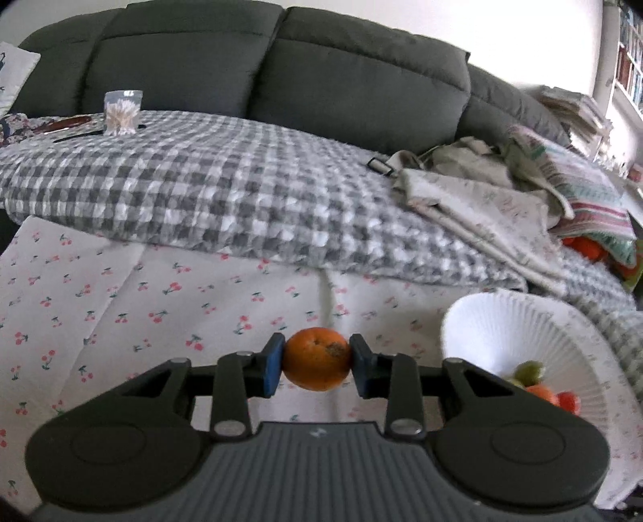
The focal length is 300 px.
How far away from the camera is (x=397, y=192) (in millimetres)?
421

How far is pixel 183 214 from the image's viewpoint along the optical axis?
287 millimetres

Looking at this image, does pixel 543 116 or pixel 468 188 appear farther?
pixel 543 116

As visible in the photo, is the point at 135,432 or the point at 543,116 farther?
the point at 543,116

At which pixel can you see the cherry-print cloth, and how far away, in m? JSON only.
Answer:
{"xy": [120, 304], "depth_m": 0.214}

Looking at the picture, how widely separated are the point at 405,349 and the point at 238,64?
81.4 centimetres

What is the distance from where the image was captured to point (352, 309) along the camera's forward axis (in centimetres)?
27.6

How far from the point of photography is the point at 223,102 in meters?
0.688

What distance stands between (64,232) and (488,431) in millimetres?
391

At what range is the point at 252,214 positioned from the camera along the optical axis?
0.304 meters

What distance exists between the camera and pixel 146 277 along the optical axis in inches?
9.80

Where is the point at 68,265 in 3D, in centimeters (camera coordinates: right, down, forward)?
(-25.3, -0.4, 22.5)

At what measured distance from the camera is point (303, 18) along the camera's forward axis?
67.5 cm

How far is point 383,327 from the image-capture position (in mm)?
269

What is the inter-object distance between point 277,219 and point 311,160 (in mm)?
195

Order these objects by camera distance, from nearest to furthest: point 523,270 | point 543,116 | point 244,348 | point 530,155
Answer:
point 244,348
point 523,270
point 530,155
point 543,116

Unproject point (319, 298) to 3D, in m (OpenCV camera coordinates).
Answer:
(0.001, 0.027, 0.278)

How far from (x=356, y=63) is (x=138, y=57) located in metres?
0.647
